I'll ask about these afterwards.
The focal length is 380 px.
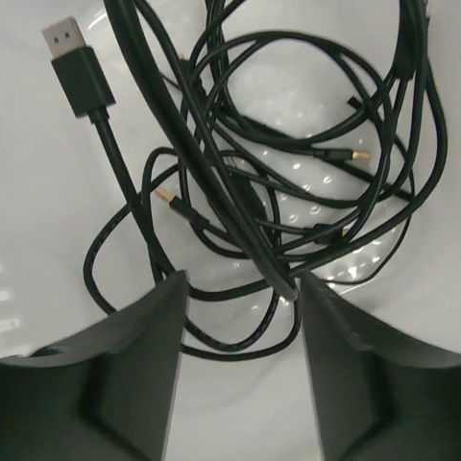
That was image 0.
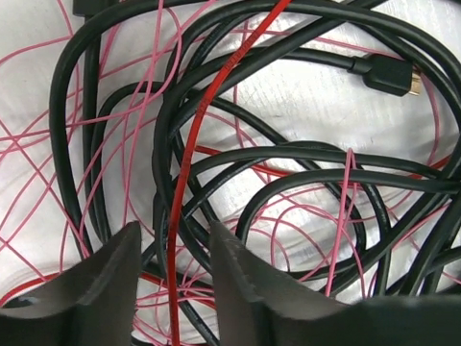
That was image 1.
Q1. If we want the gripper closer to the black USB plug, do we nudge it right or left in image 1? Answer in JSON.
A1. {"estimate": "right"}

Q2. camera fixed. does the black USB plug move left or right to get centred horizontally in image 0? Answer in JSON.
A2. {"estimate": "right"}

